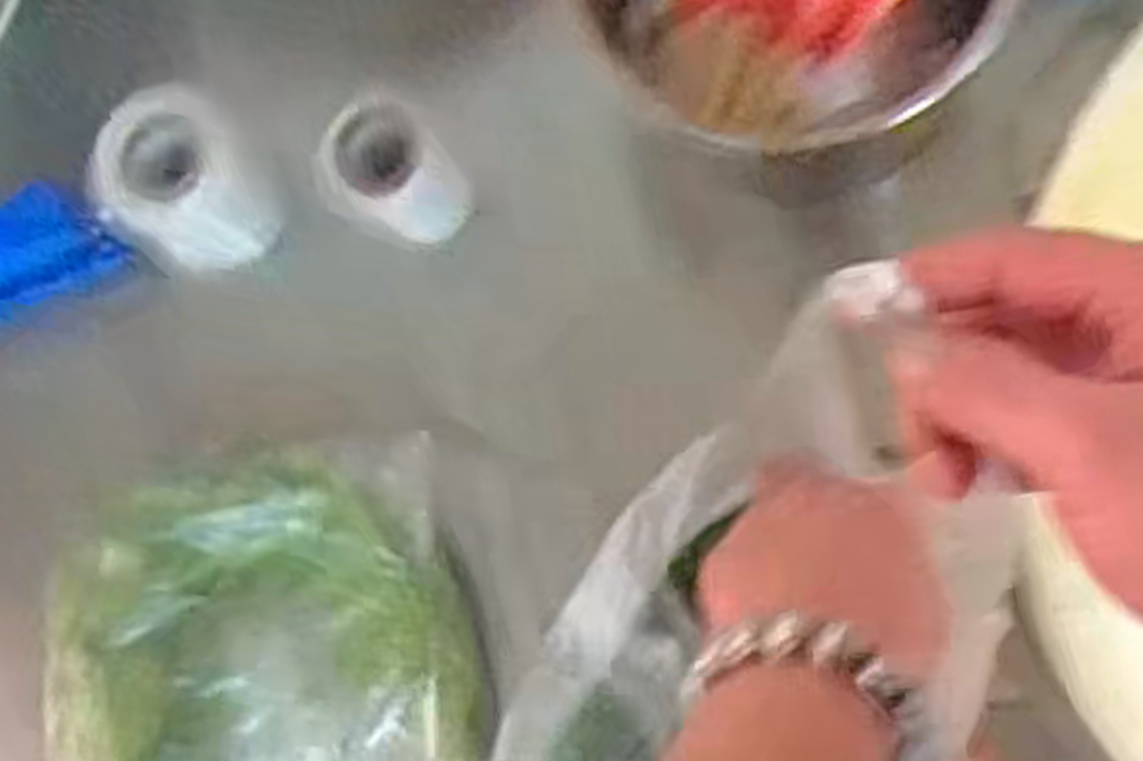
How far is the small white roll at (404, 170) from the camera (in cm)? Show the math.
Opposite edges: (336, 115), (450, 240)
True size ≈ 7.5 cm
Size in the image = √((450 − 336)² + (240 − 115)²) = 169 px
Focal length ≈ 1330 px
Depth = focal length × true size ÷ size in the image = 1330 × 7.5 ÷ 169 = 59.0 cm
